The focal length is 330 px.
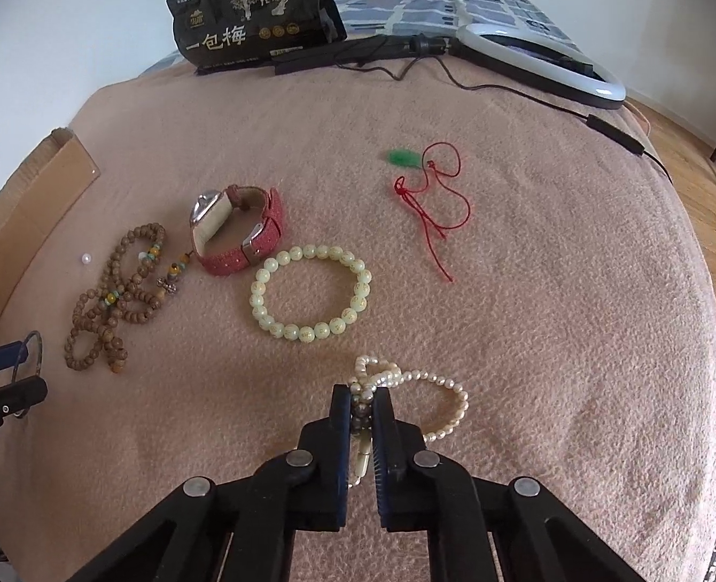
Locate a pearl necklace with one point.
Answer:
[437,380]

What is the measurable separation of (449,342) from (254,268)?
4.49 inches

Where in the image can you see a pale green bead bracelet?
[310,295]

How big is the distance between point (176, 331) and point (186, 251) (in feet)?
0.191

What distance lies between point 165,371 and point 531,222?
0.763 ft

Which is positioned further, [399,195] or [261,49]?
[261,49]

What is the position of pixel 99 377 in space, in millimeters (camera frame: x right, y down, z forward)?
(-164, 52, 156)

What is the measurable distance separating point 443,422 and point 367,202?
0.439 ft

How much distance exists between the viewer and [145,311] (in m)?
0.172

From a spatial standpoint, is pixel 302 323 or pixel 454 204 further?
pixel 454 204

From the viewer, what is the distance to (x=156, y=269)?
0.191 m

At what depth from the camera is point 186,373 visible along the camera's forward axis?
0.503 feet

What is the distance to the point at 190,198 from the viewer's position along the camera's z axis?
224 mm

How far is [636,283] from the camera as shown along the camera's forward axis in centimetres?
15.6

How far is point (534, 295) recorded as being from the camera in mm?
159

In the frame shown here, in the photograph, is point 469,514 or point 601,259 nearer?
point 469,514

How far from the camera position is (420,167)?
0.703 feet

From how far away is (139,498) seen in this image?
0.392 feet

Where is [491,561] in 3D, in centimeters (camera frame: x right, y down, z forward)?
(2.3, 4.6, 3.9)
